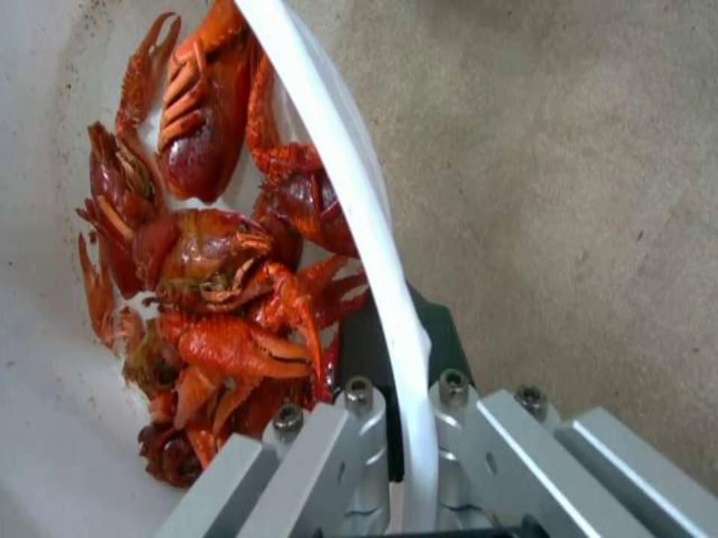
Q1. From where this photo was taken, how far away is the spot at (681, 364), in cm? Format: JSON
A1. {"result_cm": 60.7}

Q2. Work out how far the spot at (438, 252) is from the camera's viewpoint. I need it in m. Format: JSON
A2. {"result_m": 0.768}

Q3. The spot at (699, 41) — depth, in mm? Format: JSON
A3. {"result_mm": 542}

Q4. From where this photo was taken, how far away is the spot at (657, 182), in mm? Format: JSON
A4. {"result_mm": 586}

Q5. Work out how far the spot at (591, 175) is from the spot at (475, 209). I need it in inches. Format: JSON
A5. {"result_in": 7.8}

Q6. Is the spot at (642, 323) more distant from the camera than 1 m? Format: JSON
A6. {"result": false}

